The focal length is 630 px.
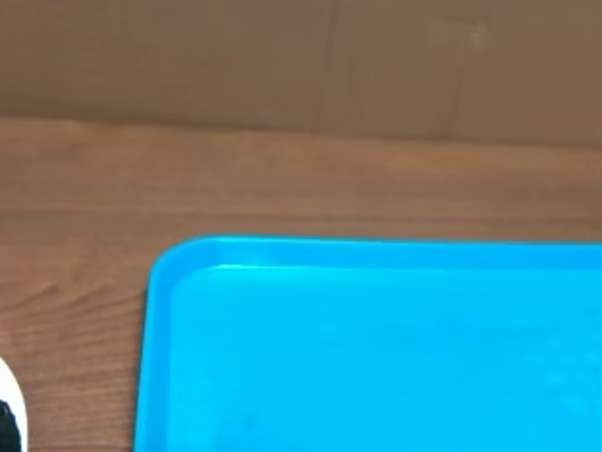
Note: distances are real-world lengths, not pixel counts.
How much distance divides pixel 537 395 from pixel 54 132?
17.80 inches

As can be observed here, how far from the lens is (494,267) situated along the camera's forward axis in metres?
0.46

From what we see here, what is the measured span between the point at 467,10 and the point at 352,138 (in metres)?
0.17

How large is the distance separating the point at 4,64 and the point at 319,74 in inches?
11.29

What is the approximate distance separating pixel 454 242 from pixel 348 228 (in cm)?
8.1

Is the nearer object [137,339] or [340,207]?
[137,339]

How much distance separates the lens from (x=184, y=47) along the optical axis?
576mm

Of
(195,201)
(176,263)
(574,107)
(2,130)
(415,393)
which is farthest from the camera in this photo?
(574,107)

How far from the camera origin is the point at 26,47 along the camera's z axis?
0.56 metres

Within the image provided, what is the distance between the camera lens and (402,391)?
341 mm

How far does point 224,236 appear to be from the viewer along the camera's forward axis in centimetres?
42.1

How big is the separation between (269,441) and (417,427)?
7.7cm

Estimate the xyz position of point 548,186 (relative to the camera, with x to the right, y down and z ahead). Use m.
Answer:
(0.240, -0.038, 0.597)

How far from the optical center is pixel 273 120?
0.63m

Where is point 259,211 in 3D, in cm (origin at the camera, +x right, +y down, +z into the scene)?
(-3.2, -1.2, 49.0)

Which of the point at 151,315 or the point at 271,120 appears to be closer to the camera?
the point at 151,315

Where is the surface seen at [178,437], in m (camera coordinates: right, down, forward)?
(-0.057, 0.099, 0.298)

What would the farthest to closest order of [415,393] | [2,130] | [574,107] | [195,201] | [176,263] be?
1. [574,107]
2. [2,130]
3. [195,201]
4. [176,263]
5. [415,393]

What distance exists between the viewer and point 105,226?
44.5cm

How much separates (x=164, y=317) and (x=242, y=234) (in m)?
0.11

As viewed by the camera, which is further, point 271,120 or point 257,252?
point 271,120

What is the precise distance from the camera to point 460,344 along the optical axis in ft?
1.25

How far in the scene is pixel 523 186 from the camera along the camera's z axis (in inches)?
23.22
